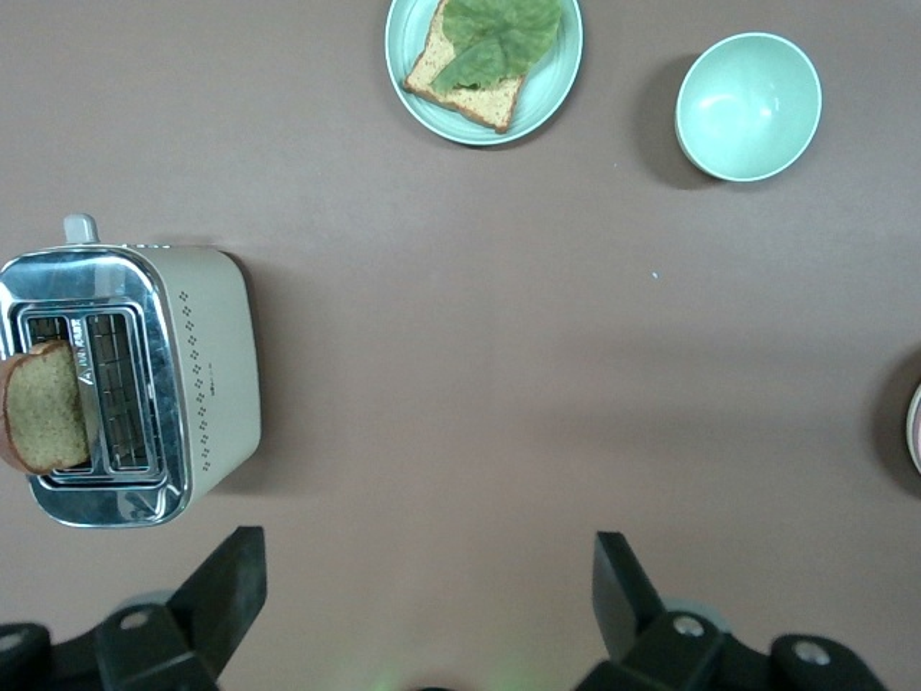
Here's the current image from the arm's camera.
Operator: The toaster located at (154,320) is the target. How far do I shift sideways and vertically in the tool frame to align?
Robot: left 247 millimetres, then up 62 millimetres
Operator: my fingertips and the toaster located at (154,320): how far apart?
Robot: ~395 millimetres
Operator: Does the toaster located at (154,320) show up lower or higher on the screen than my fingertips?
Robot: higher
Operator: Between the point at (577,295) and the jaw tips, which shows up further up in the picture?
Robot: the point at (577,295)
